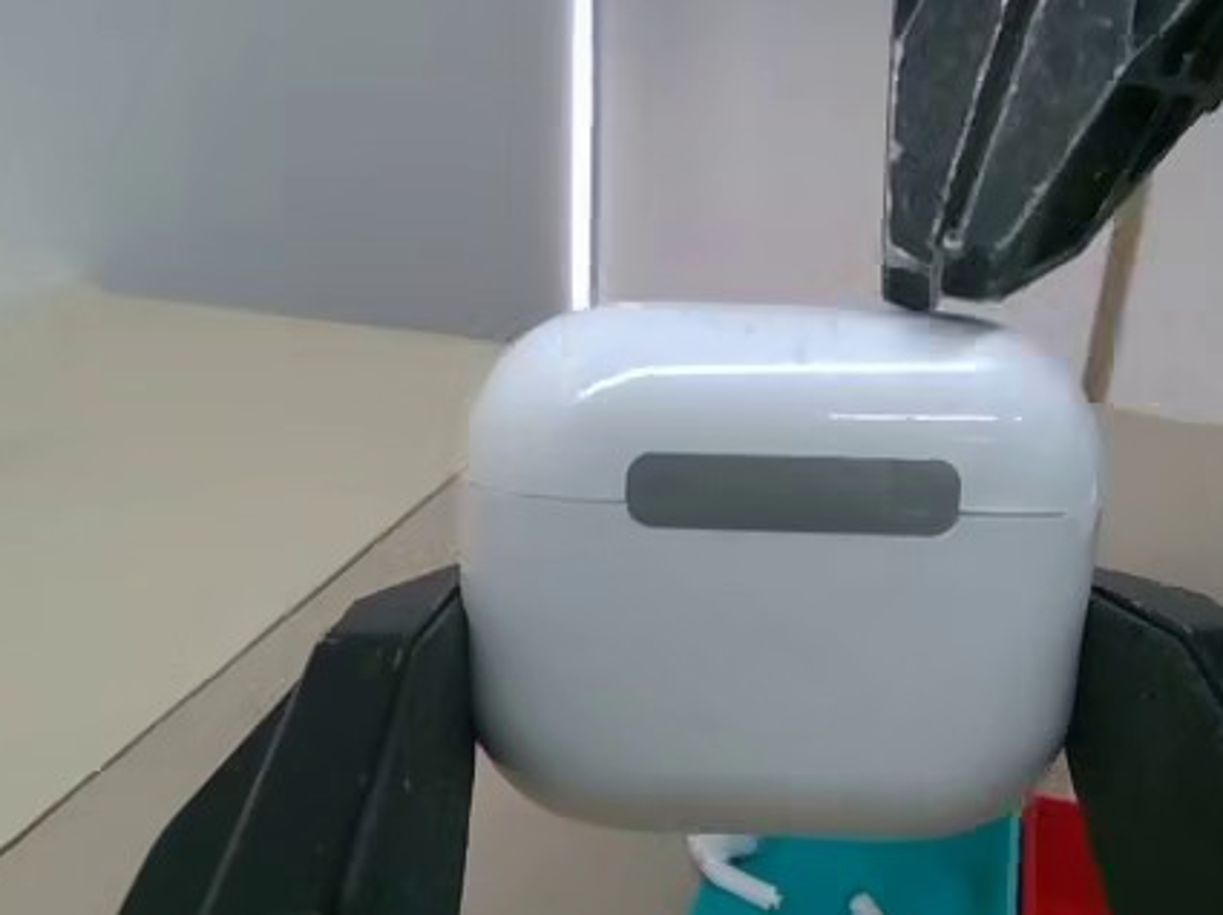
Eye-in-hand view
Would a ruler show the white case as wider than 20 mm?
Yep.

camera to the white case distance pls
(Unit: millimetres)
85

